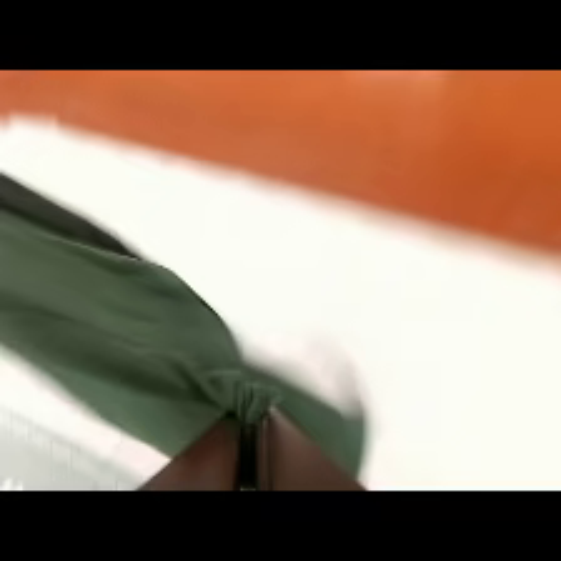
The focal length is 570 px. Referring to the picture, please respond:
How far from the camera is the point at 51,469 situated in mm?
643

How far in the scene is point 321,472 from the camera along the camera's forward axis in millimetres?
142

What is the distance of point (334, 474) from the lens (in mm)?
141
